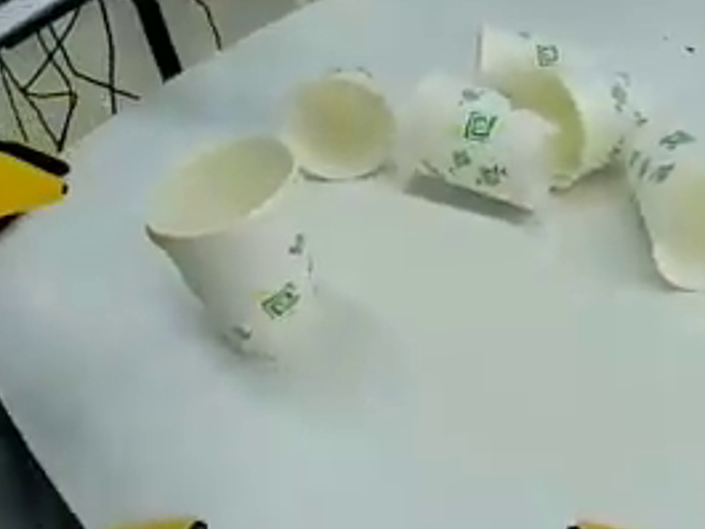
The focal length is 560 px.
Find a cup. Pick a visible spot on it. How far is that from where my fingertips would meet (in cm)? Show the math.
Where the fingertips would meet: pixel (428, 482), depth ≈ 12.8 cm
Cup: pixel (238, 261), depth ≈ 22.3 cm
Forward = object depth - fingertip depth = 22.3 - 12.8 = 9.5 cm
Right of the fingertips ≈ -7.0 cm
Down from the fingertips ≈ -5.3 cm
Total distance = √(forward² + right² + down²) = √(9.5² + (-7.0)² + (-5.3)²) = 12.9 cm
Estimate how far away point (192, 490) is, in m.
0.22
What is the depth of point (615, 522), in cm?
18.3
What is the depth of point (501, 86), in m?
0.36
